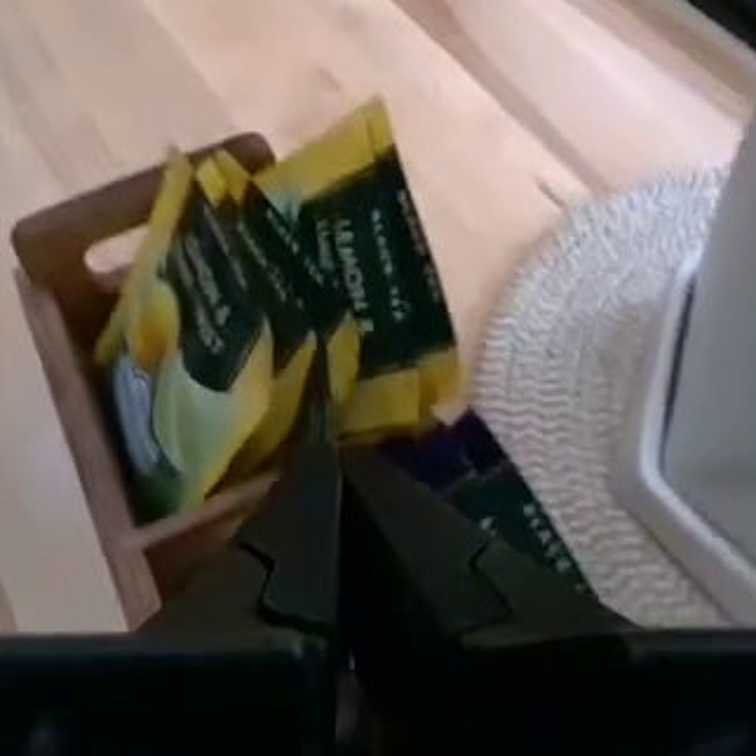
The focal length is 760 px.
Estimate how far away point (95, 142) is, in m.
0.287
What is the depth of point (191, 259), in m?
0.174
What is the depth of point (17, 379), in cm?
23.7
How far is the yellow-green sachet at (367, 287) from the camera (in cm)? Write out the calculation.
Physical size ≈ 6.6 cm
Edge pixels: (318, 139), (415, 429)
Size in pixels = √((415 − 318)² + (429 − 139)²) = 306 px
Distance = focal length × physical size ÷ size in pixels = 760 × 6.6 ÷ 306 = 16.4 cm
